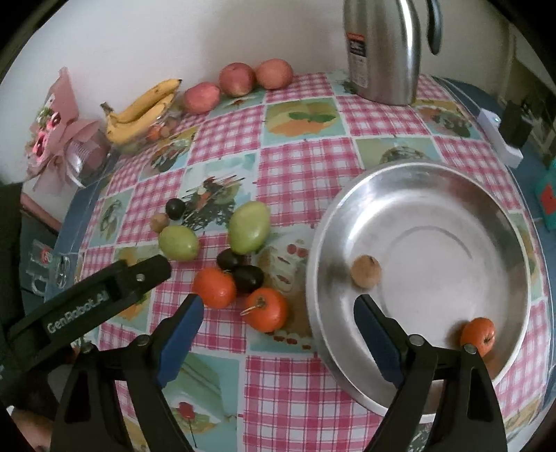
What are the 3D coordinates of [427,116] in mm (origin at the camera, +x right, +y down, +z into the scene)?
(240, -196, 235)

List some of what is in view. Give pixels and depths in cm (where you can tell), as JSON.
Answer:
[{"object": "steel plate", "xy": [409, 181], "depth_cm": 18.2}, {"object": "flask", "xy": [380, 52]}]

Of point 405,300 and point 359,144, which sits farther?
point 359,144

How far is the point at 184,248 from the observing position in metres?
0.20

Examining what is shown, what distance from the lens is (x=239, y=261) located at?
19.6 cm

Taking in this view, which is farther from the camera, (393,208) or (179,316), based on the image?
(393,208)

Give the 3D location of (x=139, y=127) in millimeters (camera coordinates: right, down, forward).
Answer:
(-291, -235, 336)

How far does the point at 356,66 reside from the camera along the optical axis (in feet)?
0.79

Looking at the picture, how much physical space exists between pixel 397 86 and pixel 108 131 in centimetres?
59.5

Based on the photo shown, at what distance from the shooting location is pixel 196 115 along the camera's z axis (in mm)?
393

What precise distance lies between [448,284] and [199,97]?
49.4 centimetres

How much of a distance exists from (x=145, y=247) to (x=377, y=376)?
31.0 centimetres

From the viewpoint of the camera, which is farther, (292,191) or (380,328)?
(292,191)

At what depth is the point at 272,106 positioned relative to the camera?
31.7 centimetres

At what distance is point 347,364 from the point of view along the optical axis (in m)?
0.13

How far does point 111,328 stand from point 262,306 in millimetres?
248

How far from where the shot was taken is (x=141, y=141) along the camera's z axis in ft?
1.24

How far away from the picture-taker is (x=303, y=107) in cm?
29.5
